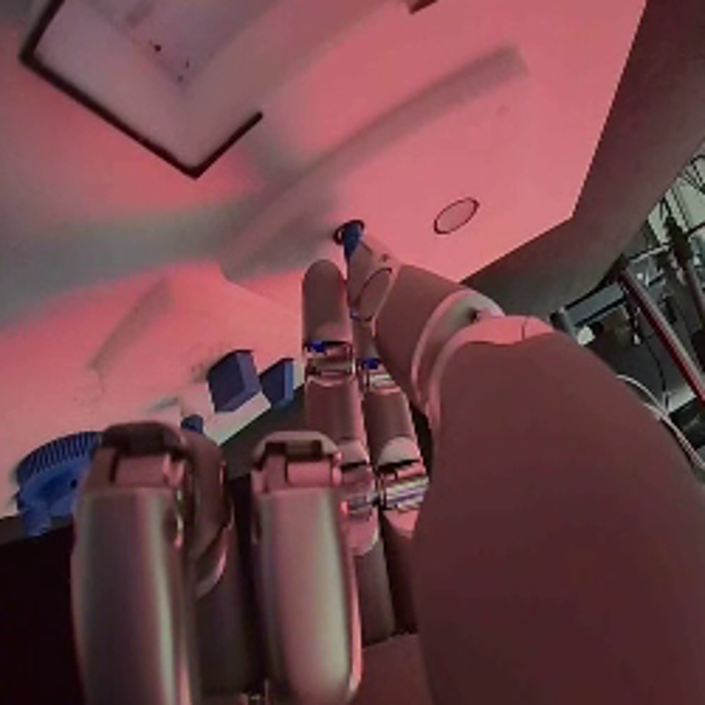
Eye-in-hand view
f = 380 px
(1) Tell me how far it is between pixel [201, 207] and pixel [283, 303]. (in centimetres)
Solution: Close to 6.3 centimetres.
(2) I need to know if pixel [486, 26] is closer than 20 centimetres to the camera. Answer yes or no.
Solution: yes
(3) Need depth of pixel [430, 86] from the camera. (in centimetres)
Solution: About 9.9 centimetres.
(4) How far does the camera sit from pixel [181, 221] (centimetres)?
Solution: About 10.8 centimetres from the camera.
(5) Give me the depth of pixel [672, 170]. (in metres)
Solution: Roughly 0.219 metres from the viewpoint.
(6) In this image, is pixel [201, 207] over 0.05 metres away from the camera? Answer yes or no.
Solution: yes
